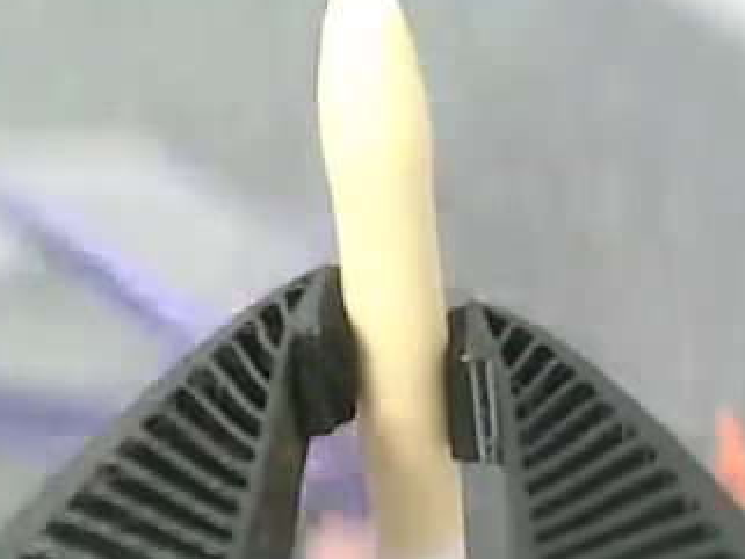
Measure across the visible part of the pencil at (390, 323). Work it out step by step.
Physical size ≈ 1.1 cm
Opposite edges: (352, 328), (447, 316)
Size in the image = √((447 − 352)² + (328 − 316)²) = 96 px
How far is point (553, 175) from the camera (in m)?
0.445
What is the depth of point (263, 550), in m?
0.090
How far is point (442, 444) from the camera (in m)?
0.125
